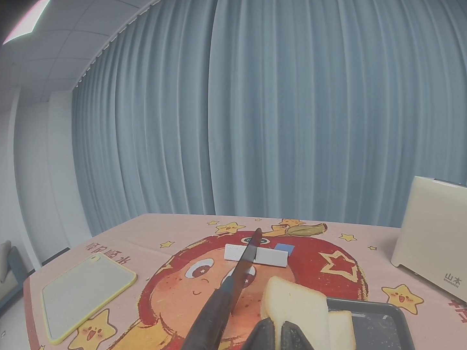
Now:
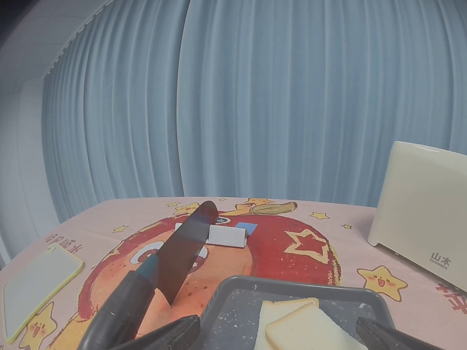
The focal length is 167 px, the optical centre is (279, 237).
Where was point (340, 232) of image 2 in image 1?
[367, 254]
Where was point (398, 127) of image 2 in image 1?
[419, 144]
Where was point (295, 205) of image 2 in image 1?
[325, 227]
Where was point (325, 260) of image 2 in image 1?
[355, 279]
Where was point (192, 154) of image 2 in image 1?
[223, 173]
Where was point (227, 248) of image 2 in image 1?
[272, 267]
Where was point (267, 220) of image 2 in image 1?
[303, 241]
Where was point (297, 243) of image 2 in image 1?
[330, 263]
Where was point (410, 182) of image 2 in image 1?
[428, 213]
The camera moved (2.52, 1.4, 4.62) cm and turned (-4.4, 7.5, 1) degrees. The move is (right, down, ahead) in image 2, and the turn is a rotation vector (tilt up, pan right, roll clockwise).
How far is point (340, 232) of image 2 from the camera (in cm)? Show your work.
Same point in image 1: (367, 254)
Lens distortion: too large to triangulate
Depth: about 28.2 cm
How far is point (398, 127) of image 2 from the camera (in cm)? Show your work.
Same point in image 1: (419, 144)
Lens distortion: too large to triangulate
Depth: about 66.8 cm
